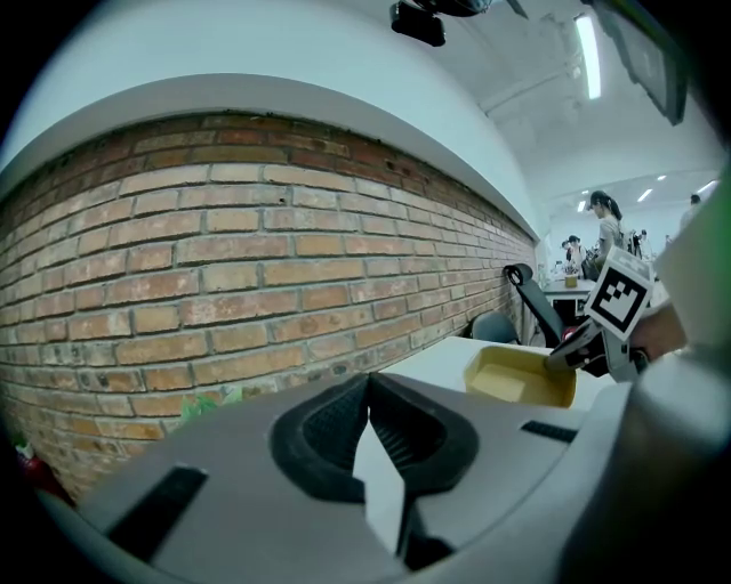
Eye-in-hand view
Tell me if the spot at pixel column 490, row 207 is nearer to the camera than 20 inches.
no
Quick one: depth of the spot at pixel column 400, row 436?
roughly 2.9 inches
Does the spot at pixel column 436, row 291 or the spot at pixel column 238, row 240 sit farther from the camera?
the spot at pixel column 436, row 291
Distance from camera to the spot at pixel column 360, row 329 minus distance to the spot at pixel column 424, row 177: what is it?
roughly -6.8 inches
